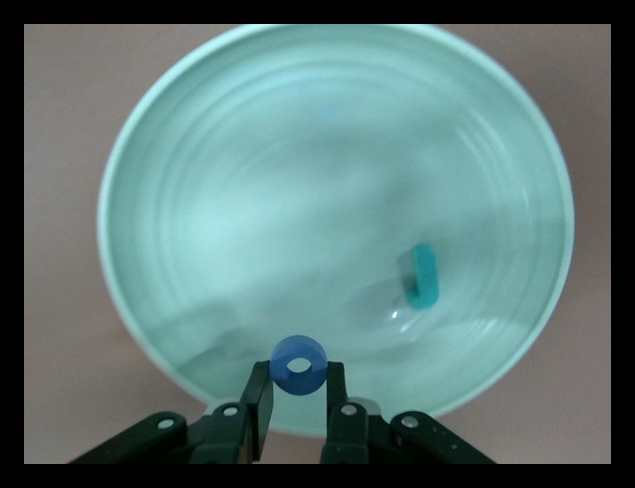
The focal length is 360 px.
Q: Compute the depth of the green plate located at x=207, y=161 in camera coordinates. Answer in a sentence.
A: The picture puts the green plate located at x=207, y=161 at a depth of 15.1 cm.
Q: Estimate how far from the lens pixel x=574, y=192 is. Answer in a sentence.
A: Relative to the camera, pixel x=574, y=192 sits at a depth of 16.1 cm.
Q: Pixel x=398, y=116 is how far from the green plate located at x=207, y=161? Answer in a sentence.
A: Taking depth into account, the green plate located at x=207, y=161 and pixel x=398, y=116 are 8.1 cm apart.
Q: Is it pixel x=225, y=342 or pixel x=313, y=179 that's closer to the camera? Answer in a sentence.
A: Between pixel x=313, y=179 and pixel x=225, y=342, the nearer to the camera turns out to be pixel x=313, y=179.
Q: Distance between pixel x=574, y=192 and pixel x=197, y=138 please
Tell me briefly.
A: The distance of pixel x=574, y=192 from pixel x=197, y=138 is about 16.8 cm.
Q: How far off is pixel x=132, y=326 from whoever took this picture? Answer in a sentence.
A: The distance between the camera and pixel x=132, y=326 comes out to 16.4 cm.
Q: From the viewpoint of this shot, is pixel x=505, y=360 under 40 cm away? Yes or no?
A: yes
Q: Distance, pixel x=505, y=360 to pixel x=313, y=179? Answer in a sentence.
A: The actual distance between pixel x=505, y=360 and pixel x=313, y=179 is close to 12.5 cm.
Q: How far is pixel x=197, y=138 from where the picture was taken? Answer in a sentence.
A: From the look of it, pixel x=197, y=138 is 14.4 cm from the camera.
